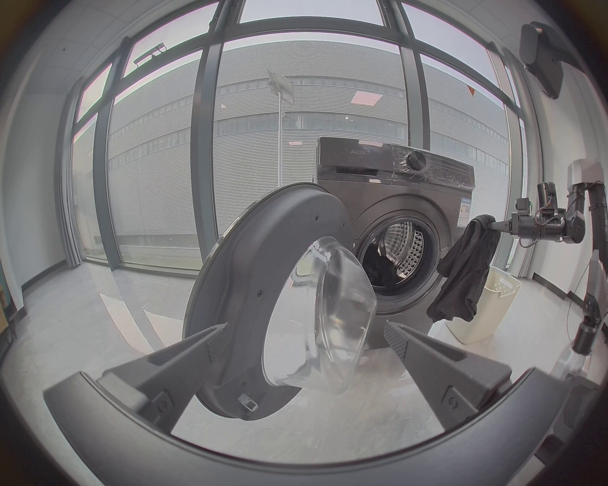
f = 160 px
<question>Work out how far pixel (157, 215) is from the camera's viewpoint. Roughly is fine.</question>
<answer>1.12 meters.</answer>
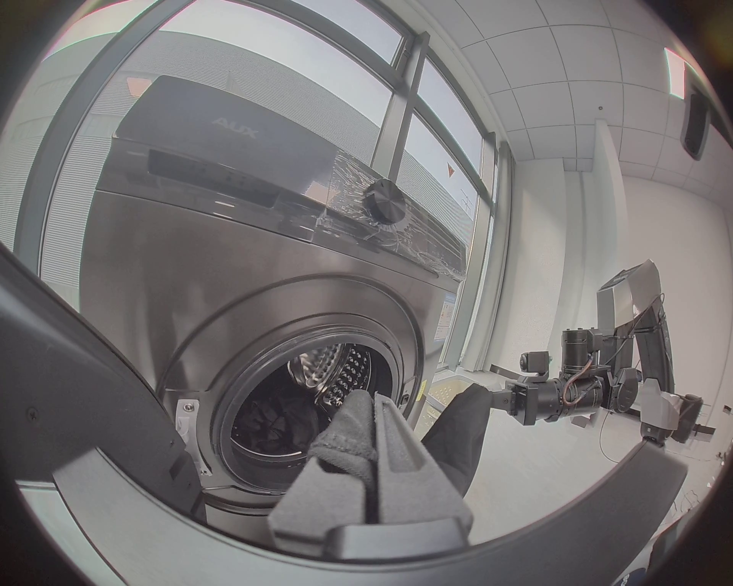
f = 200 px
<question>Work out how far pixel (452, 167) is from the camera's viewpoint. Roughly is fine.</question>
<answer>1.51 meters.</answer>
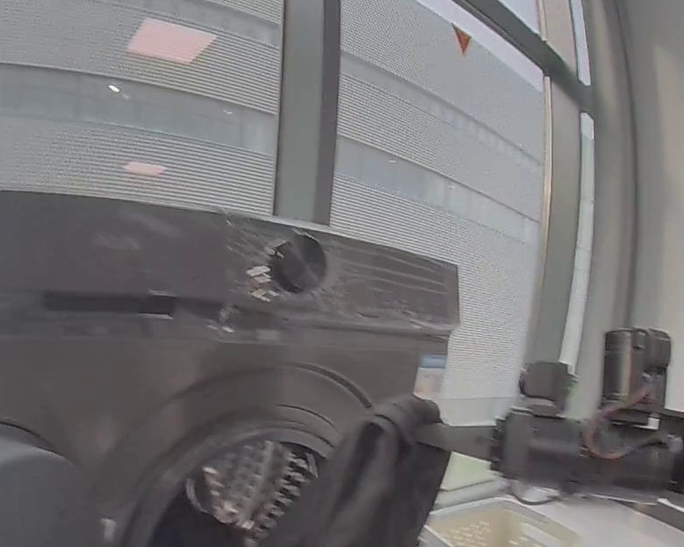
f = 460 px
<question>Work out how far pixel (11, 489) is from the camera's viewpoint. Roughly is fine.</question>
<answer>0.15 meters.</answer>
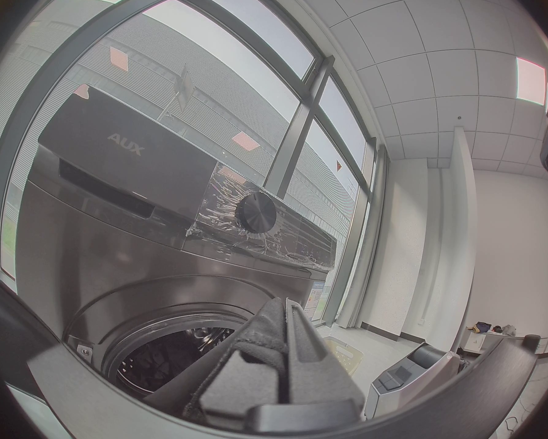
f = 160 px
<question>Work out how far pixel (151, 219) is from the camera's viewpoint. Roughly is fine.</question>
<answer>0.15 meters.</answer>
